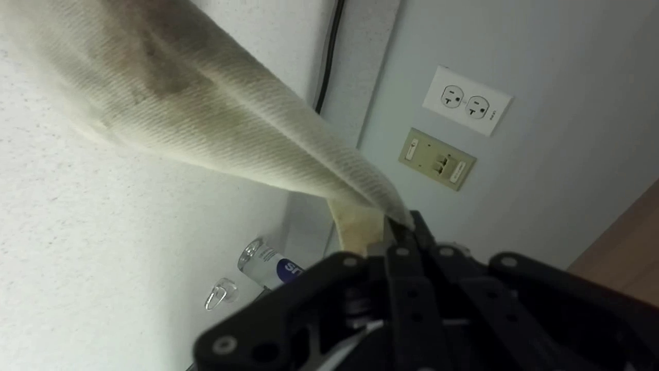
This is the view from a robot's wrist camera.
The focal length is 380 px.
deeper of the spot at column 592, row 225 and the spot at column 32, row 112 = The spot at column 592, row 225
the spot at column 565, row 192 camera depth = 58.7cm
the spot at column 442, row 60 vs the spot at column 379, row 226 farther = The spot at column 442, row 60
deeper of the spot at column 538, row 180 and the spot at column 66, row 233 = The spot at column 538, row 180
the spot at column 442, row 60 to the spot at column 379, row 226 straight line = 48.7cm
